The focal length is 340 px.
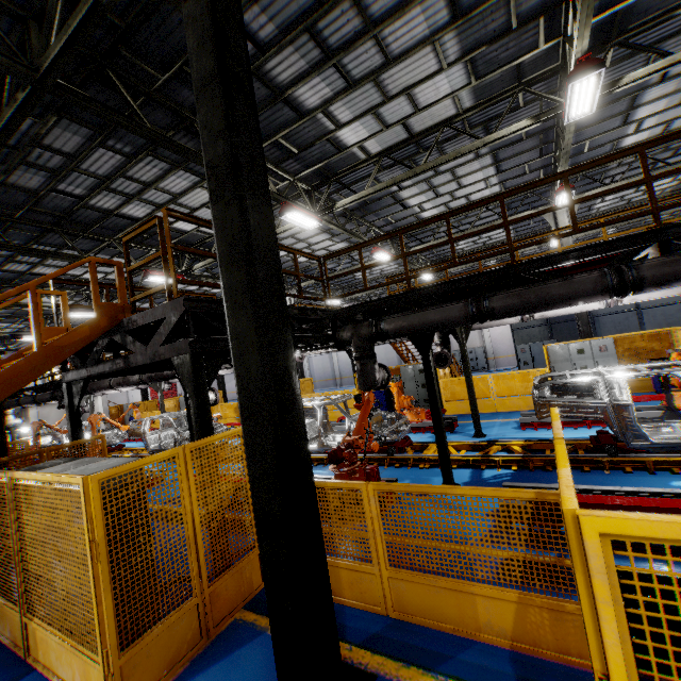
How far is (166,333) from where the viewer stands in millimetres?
4957

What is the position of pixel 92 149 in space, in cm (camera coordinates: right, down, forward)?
(-617, -474, 845)

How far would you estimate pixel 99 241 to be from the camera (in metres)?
13.4

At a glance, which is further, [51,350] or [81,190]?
[81,190]

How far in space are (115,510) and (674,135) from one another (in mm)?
8828

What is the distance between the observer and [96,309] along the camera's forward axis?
5.29 metres

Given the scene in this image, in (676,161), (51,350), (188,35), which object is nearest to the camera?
(188,35)

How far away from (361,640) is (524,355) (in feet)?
63.8

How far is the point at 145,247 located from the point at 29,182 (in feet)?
16.5

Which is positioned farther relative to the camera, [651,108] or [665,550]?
[651,108]

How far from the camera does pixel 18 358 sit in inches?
237

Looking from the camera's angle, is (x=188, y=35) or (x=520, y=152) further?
(x=520, y=152)

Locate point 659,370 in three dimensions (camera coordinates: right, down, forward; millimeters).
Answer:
(5872, 559, 6273)

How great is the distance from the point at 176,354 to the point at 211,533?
249 centimetres

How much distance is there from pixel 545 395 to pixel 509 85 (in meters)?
7.81

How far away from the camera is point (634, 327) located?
58.4ft

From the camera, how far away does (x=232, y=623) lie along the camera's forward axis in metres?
4.18

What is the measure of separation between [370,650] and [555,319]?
20.6m

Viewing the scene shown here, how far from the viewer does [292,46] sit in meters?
6.68

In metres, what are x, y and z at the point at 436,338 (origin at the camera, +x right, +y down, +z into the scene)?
(3.14, -0.05, 11.11)

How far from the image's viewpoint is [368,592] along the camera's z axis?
13.2ft

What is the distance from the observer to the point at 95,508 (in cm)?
325

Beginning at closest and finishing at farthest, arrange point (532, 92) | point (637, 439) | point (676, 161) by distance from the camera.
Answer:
point (637, 439) < point (532, 92) < point (676, 161)
